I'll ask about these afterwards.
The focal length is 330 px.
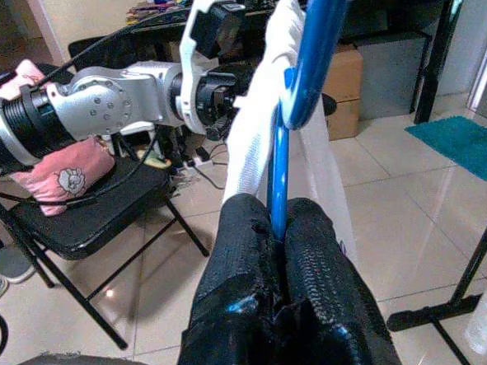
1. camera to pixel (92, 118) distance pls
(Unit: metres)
0.307
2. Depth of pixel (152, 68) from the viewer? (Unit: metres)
0.323
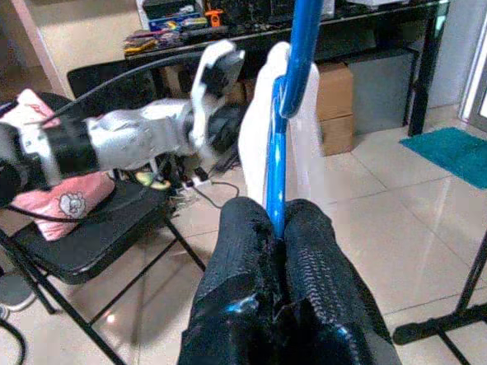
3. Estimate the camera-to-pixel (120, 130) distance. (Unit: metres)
0.346
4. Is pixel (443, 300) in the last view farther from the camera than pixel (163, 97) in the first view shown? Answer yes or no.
Yes.
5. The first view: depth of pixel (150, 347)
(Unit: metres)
0.982
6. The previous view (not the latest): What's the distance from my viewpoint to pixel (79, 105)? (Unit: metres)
0.298
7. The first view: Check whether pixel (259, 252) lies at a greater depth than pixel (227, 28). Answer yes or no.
No.
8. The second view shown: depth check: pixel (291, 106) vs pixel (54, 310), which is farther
pixel (54, 310)
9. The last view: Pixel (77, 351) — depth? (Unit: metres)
1.056
